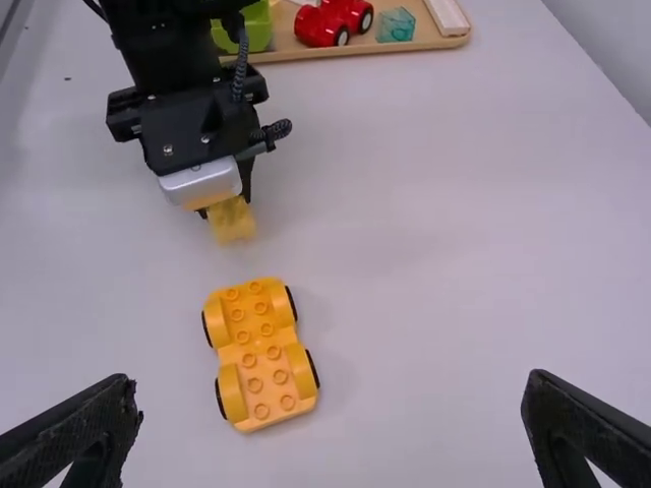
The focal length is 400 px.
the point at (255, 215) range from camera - 0.335 m
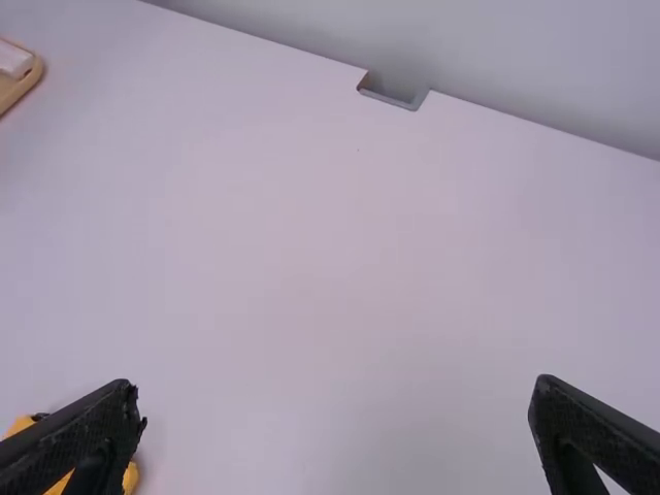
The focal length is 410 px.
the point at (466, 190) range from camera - 0.325 m
